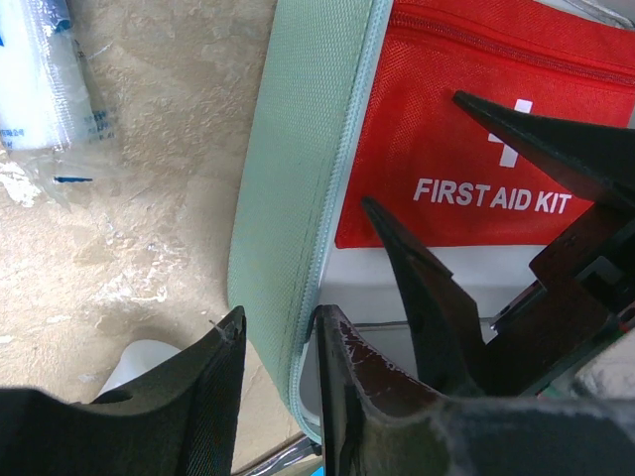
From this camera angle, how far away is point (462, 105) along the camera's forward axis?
0.646ft

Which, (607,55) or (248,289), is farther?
(607,55)

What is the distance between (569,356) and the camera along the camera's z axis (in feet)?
0.400

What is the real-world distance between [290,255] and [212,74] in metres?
0.090

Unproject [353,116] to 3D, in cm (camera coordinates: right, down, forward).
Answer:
(1.1, -3.6, 12.7)

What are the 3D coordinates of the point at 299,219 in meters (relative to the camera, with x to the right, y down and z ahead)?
(-0.006, -0.006, 0.143)

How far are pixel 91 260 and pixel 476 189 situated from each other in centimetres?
19.8

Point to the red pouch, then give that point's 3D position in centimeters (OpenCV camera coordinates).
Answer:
(478, 140), at (8.4, -5.1, 22.5)

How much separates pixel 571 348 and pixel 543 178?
15.8cm

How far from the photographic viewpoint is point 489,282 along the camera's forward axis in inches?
11.50

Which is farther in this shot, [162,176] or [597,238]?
[162,176]

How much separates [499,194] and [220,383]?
0.208 m

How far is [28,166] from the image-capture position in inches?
5.52

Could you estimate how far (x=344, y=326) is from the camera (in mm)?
123

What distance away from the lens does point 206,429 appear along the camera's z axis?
75 mm

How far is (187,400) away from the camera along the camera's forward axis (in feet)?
0.231

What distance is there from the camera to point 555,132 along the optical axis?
15.4 centimetres

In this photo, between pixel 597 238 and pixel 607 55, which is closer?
pixel 597 238
